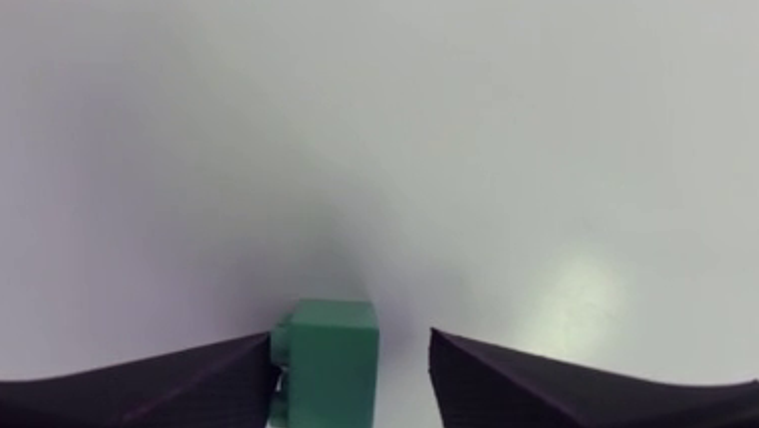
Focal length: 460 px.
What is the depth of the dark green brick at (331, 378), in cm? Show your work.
Physical size ≈ 2.5 cm
Edges: (280, 378), (376, 378)
Size in pixels = 376 − 280 = 96 px
Depth = focal length × physical size ÷ size in pixels = 460 × 2.5 ÷ 96 = 12.0 cm
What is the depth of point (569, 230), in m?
0.13
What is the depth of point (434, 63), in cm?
12.5
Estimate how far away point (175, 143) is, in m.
0.12
